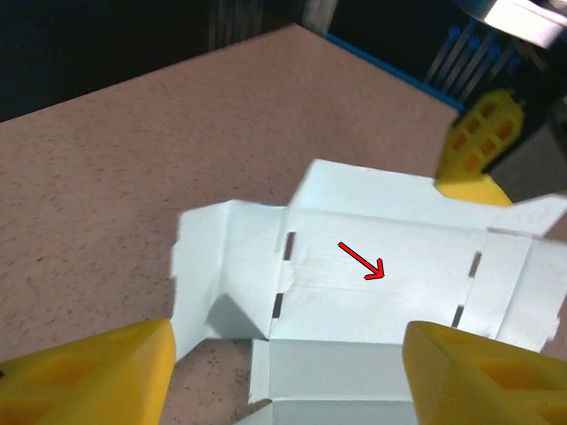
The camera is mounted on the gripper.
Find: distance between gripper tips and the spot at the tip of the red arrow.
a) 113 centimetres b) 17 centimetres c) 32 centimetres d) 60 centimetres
b)
